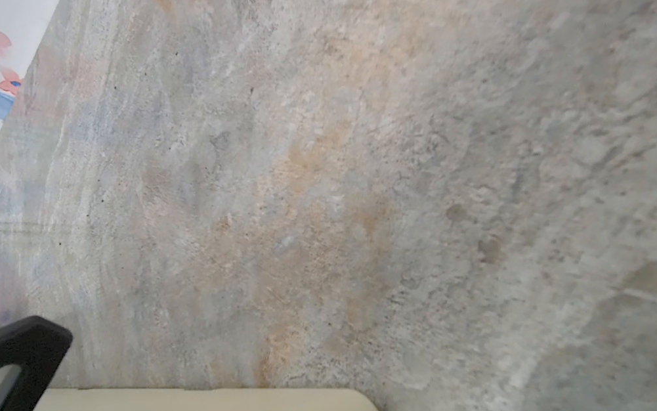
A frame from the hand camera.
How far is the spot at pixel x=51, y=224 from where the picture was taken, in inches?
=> 14.6
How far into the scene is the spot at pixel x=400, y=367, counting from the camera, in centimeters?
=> 13.3
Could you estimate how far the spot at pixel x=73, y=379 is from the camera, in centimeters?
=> 32.2
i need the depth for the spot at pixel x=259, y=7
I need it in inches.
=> 7.6
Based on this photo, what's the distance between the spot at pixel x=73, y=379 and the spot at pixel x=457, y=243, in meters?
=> 0.318
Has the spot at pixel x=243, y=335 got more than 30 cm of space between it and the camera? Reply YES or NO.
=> NO
